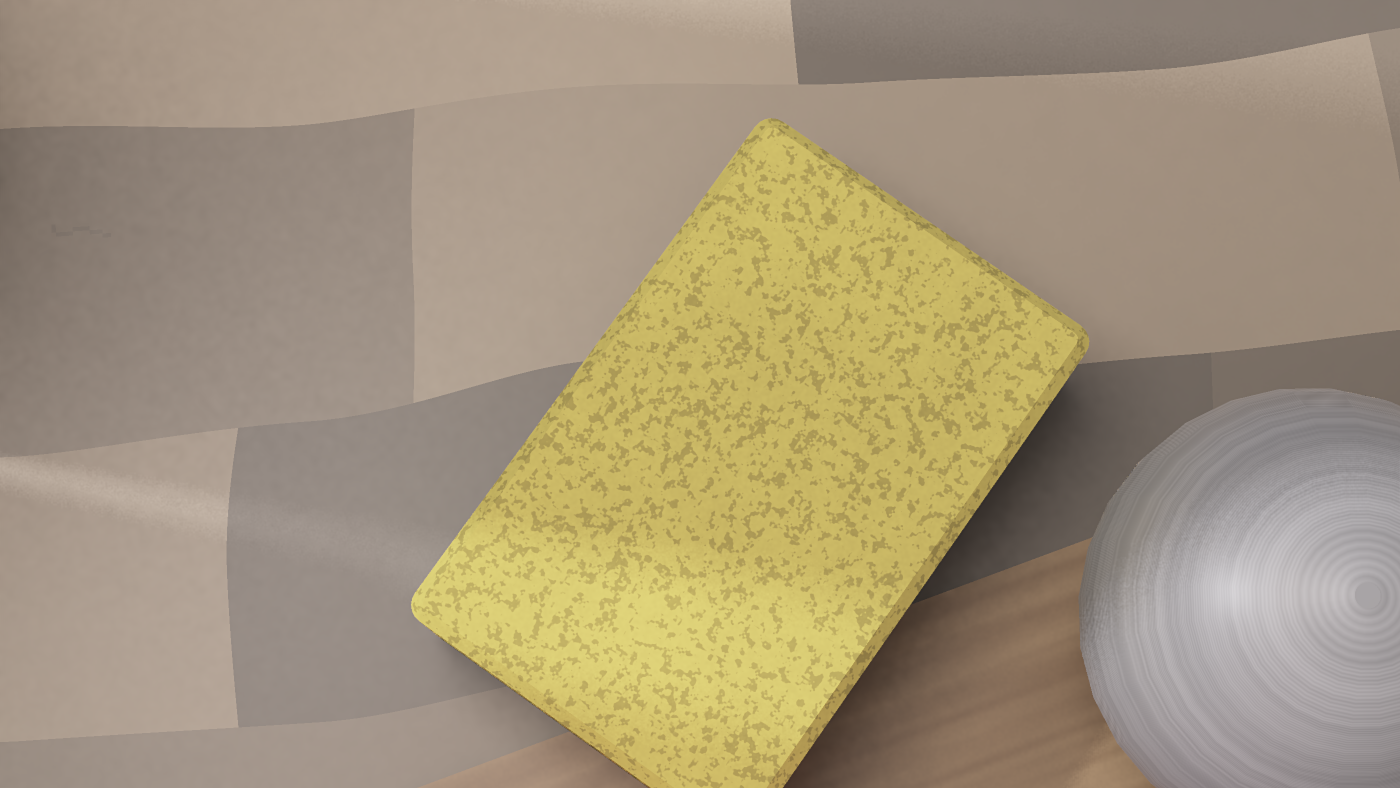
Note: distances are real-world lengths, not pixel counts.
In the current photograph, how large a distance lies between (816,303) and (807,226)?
1.2cm

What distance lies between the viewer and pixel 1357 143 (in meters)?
0.455

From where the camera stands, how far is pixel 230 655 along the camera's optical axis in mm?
440

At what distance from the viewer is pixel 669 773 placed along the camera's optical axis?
39.7 centimetres

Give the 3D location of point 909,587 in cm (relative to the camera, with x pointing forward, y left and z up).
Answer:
(40.2, -3.2, -2.9)

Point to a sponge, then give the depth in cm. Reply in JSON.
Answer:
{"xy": [750, 473], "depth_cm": 40.5}

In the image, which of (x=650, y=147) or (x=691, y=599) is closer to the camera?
(x=691, y=599)

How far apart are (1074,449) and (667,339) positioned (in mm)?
80

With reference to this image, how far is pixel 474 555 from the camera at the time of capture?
0.403 m

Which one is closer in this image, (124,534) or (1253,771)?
(1253,771)

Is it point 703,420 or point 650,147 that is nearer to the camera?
point 703,420

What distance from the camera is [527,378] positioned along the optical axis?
1.470ft

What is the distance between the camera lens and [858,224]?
412 mm

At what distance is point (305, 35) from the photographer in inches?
18.04

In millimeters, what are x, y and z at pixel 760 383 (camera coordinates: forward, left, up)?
(407, -9, 2)

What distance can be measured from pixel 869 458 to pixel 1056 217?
0.234 ft

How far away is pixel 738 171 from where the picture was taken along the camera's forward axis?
1.355 feet

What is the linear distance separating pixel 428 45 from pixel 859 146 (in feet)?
0.251
